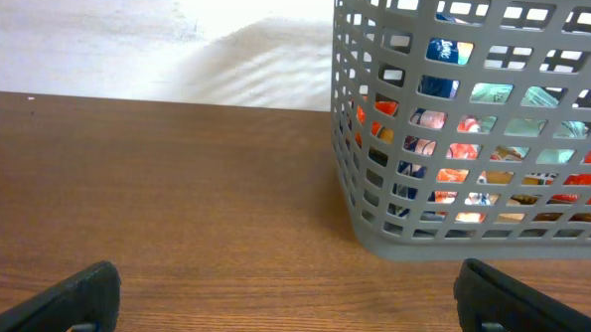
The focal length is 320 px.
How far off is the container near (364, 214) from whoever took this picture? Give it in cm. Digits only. 31.4
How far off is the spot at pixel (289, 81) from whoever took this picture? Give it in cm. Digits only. 59.8
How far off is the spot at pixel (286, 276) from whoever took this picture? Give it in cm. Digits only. 30.1
